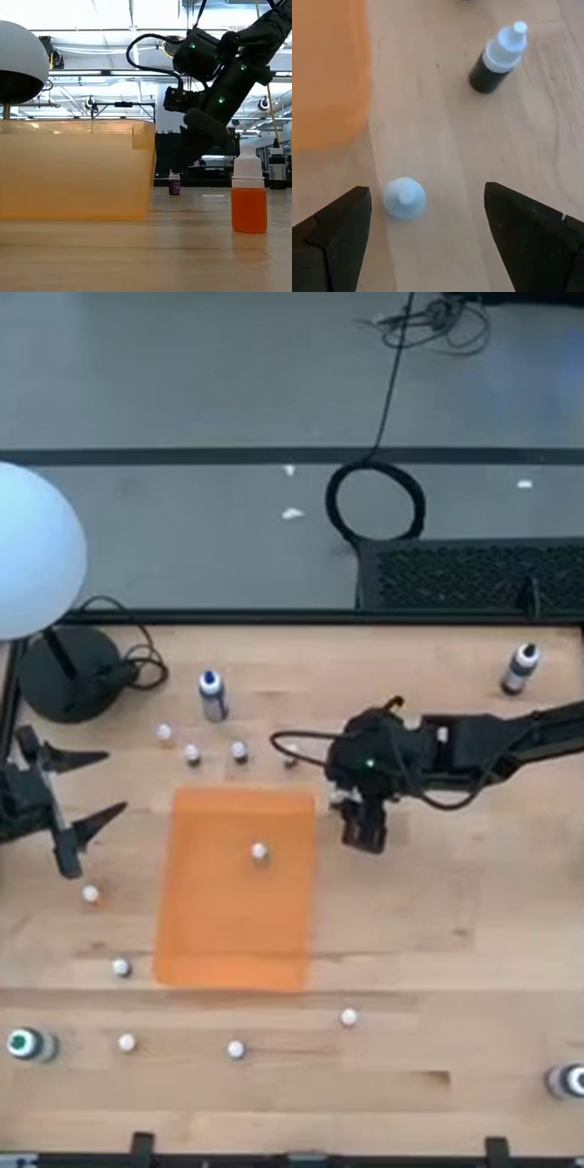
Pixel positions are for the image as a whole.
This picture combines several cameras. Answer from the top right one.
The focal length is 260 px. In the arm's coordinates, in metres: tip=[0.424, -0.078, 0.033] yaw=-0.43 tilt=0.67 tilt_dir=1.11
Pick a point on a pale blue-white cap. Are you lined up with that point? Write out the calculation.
Pale blue-white cap: at (404, 199)
Going straight down, the gripper lands at: (423, 199)
Gap right in the image ≈ -0.009 m
Gap up in the image ≈ -0.001 m
Image right, in the arm's axes = (cos(yaw), sin(yaw)) = (cos(-0.43), sin(-0.43)) = (0.909, -0.417)
Image up, in the arm's axes = (-sin(yaw), cos(yaw)) = (0.417, 0.909)
Move = gap right × image right + gap up × image up = -0.009 × (0.909, -0.417) + (-0.001) × (0.417, 0.909) = (-0.009, 0.003) m
Target = tip + move = (0.424, -0.078) + (-0.009, 0.003) = (0.415, -0.075) m
Distance to move = √((-0.009)² + 0.003²) = 0.009 m
Lined up (within 0.02 m)? 0.009 < 0.02, so yes
